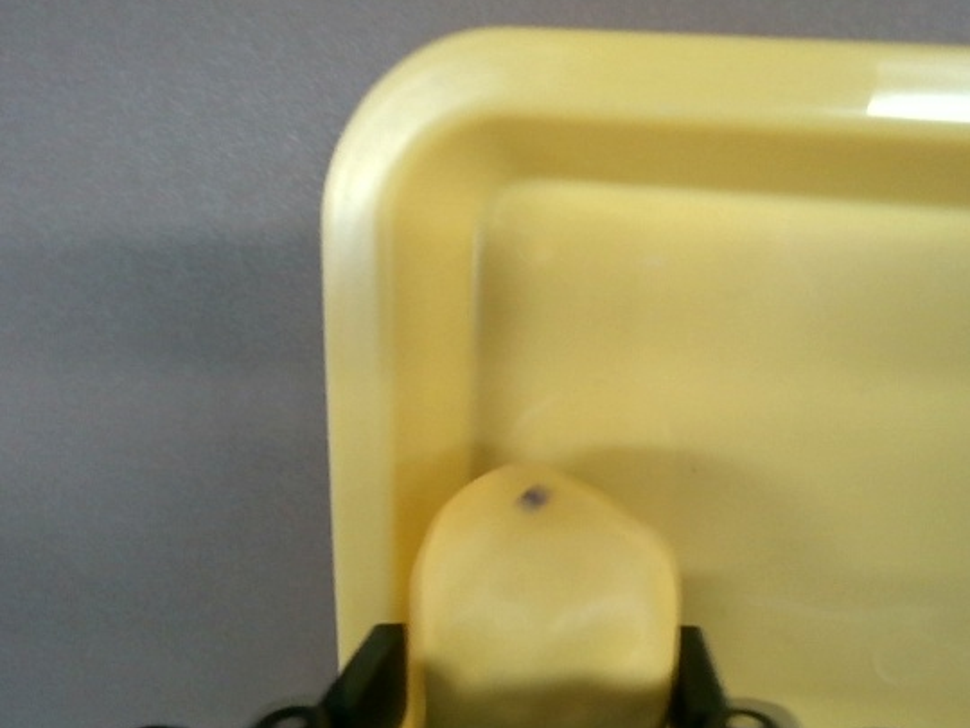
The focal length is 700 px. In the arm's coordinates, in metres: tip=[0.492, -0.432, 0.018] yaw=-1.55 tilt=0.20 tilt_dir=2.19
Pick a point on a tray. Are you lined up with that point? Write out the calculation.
Tray: at (809, 293)
Going straight down, the gripper lands at: (536, 689)
Offset right in the picture ≈ 0.061 m
Offset up in the picture ≈ 0.091 m
Picture right, in the arm's axes = (cos(yaw), sin(yaw)) = (cos(-1.55), sin(-1.55)) = (0.021, -1.000)
Picture up, in the arm's axes = (-sin(yaw), cos(yaw)) = (1.000, 0.021)
Move = offset right × picture right + offset up × picture up = 0.061 × (0.021, -1.000) + 0.091 × (1.000, 0.021) = (0.092, -0.059) m
Target = tip + move = (0.492, -0.432) + (0.092, -0.059) = (0.584, -0.491) m
Length of the move = √(0.092² + (-0.059)²) = 0.109 m
Lined up (within 0.02 m)? 0.109 ≥ 0.02, so no
